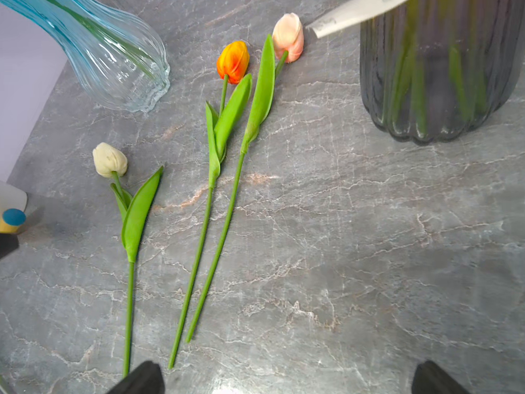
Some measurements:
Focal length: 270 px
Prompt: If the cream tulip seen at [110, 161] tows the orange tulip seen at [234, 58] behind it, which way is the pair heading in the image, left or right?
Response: Left.

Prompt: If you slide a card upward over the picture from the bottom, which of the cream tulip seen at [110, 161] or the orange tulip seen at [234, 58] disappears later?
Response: The orange tulip.

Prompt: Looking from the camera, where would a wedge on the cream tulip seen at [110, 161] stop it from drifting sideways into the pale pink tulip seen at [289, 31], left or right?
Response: Right.

